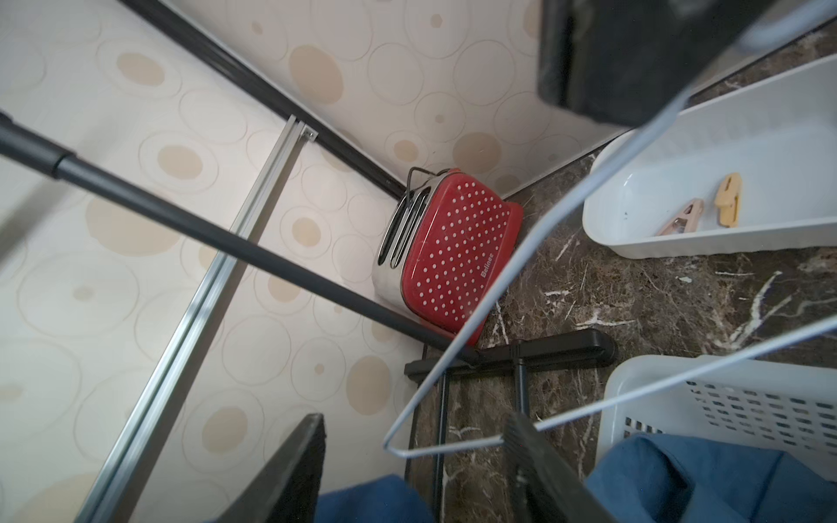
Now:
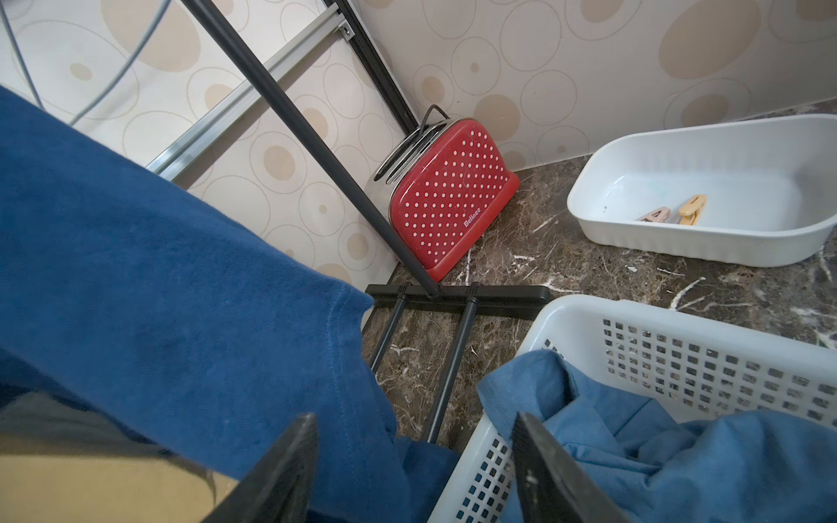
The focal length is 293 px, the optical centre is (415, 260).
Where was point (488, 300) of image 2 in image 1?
[536, 359]
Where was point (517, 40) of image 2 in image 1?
[472, 81]
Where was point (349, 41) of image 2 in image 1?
[315, 140]
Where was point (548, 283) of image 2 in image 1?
[595, 317]
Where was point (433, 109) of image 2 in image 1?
[413, 171]
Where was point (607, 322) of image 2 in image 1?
[692, 383]
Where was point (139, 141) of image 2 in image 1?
[153, 330]
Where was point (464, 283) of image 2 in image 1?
[503, 337]
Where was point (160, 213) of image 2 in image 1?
out of view
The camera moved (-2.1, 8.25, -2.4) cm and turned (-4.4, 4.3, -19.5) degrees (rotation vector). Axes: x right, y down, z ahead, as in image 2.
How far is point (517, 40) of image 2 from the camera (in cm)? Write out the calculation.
Match in image 1: (472, 81)
Lens distortion: small, but non-square pixels can throw off triangulation
Depth ≈ 53.4 cm
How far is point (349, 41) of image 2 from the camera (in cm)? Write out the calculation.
Match in image 1: (315, 140)
Lens distortion: small, but non-square pixels can throw off triangulation
Depth ≈ 64.3 cm
